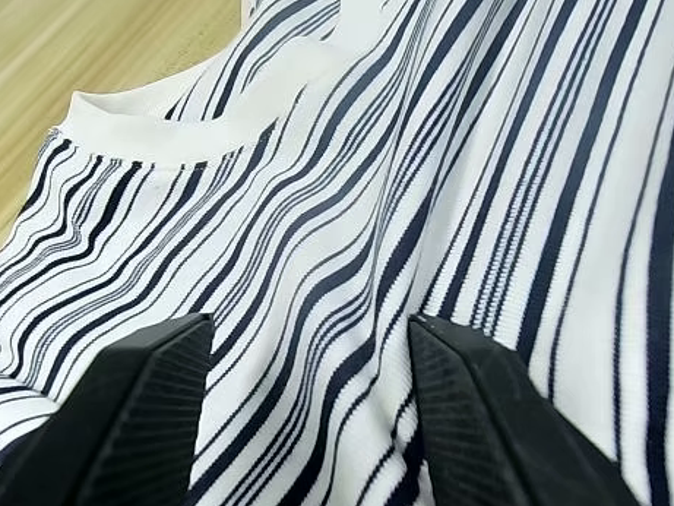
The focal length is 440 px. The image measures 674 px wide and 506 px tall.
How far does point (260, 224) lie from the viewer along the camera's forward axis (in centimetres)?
16.0

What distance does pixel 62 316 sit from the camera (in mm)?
171

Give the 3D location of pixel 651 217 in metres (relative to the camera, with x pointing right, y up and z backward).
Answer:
(0.062, 0.007, -0.092)

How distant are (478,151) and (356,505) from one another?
0.090 m

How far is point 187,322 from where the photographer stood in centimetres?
8.7

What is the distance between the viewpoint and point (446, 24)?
0.493 feet

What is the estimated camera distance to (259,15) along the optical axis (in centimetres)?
22.6

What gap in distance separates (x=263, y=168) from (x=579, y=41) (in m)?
0.108

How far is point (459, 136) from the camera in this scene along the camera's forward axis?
0.125m

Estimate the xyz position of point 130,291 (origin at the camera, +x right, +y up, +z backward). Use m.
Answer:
(-0.080, -0.015, -0.169)

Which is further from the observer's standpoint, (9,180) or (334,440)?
(9,180)

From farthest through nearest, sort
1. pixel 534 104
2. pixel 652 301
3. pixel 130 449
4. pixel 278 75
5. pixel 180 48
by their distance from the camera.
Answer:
pixel 180 48, pixel 278 75, pixel 534 104, pixel 652 301, pixel 130 449

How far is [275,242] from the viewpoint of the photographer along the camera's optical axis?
0.151m

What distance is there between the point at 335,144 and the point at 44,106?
225 millimetres

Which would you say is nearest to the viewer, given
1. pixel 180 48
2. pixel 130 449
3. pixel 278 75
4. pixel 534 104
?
pixel 130 449

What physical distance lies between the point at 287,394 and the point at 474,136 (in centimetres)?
8.4

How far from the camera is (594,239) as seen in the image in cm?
9.5

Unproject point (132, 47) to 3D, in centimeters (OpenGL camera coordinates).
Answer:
(-13.1, 13.0, -29.5)

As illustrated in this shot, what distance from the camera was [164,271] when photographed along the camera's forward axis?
0.169 metres

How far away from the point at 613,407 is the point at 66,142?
25.3 centimetres

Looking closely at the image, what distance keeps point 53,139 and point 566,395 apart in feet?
0.846

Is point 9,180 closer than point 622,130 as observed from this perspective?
No

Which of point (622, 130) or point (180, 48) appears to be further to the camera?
point (180, 48)
